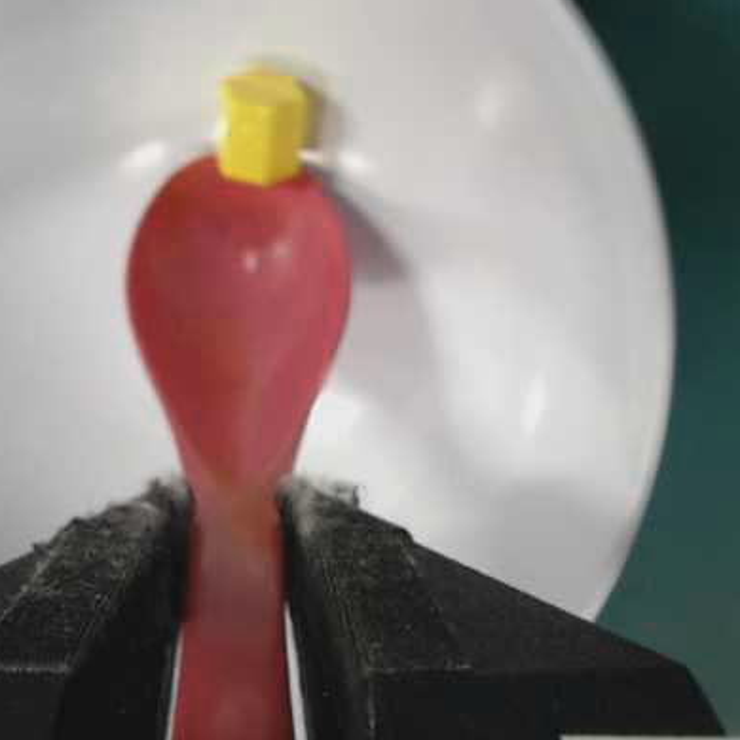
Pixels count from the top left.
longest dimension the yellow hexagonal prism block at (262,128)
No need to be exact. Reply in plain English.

I'd put the yellow hexagonal prism block at (262,128) at 2 centimeters.

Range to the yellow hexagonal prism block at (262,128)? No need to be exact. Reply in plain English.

Roughly 19 centimeters from the viewpoint.

